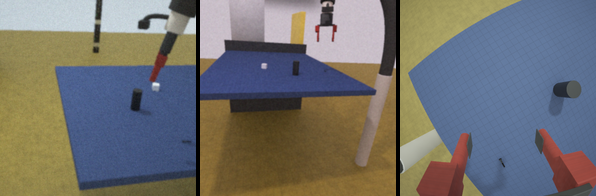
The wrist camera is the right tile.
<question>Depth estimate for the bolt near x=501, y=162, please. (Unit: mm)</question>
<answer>339 millimetres.</answer>
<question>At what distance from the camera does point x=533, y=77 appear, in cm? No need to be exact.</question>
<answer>33 centimetres.</answer>
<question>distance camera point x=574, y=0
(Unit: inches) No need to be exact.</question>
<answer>12 inches.</answer>
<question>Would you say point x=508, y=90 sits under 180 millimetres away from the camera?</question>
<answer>No.</answer>
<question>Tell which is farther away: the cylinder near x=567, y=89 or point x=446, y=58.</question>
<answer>Point x=446, y=58.</answer>
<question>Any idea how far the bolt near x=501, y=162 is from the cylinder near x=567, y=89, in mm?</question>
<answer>248 millimetres.</answer>
